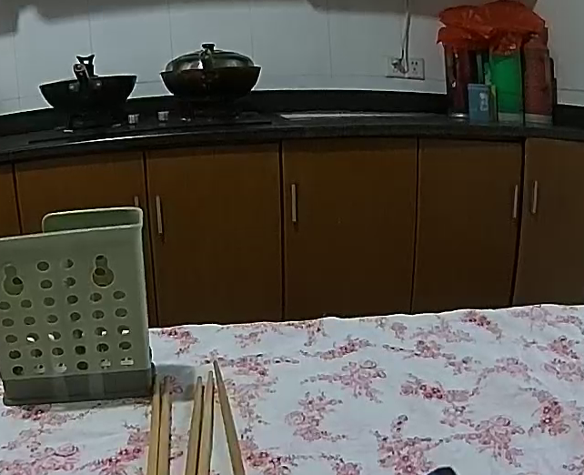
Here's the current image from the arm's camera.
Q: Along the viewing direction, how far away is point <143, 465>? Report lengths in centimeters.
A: Roughly 34.0cm
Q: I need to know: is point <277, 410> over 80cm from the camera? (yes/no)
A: No
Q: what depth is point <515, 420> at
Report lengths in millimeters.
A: Roughly 400mm
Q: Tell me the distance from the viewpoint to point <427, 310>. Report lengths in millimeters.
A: Roughly 1785mm
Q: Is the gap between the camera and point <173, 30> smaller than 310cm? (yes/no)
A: Yes
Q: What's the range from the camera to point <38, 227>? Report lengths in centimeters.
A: Roughly 149.4cm
